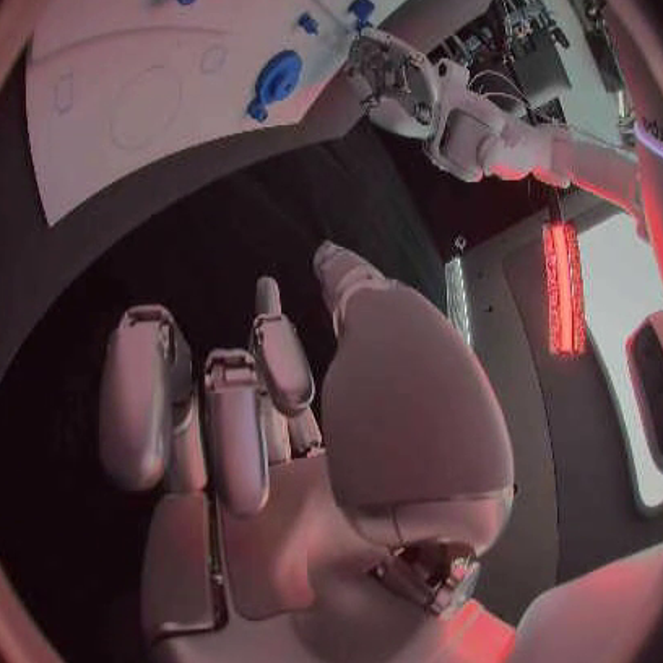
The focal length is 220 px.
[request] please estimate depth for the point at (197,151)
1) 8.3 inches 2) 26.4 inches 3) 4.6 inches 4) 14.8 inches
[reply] 1
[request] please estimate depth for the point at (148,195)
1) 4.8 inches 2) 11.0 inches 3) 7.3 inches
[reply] 3
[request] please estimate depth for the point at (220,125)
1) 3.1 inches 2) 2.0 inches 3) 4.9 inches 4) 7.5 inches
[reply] 4
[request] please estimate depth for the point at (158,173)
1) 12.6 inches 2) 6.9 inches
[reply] 2
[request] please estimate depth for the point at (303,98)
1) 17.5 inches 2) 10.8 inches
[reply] 2
